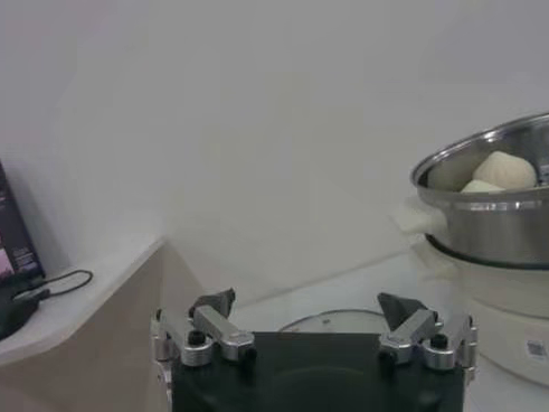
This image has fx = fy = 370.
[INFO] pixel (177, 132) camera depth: 71.5 centimetres
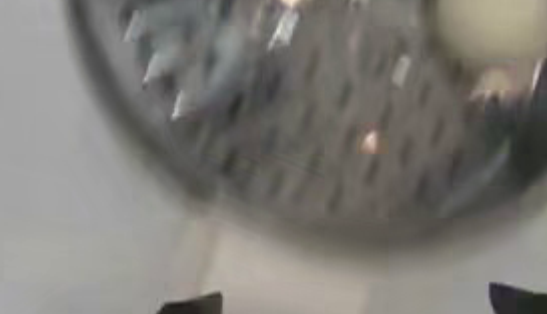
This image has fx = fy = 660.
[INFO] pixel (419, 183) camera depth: 37.6 centimetres
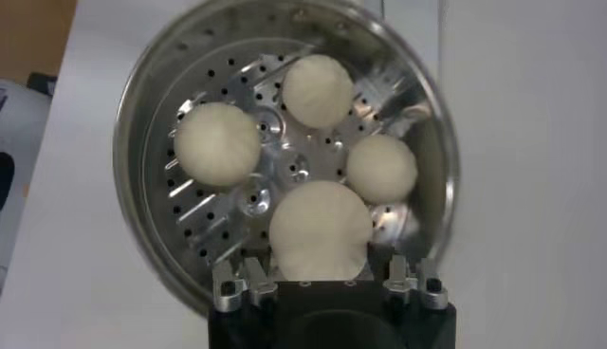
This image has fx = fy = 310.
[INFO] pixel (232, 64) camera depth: 32.1 centimetres
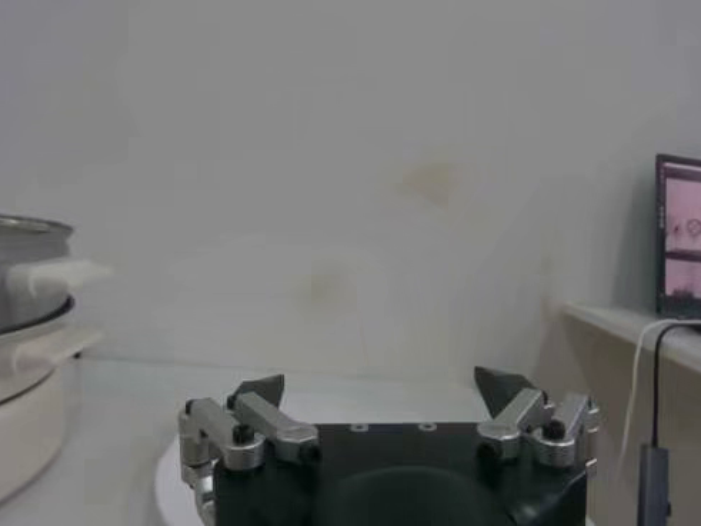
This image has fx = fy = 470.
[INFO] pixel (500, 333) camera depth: 76.5 centimetres
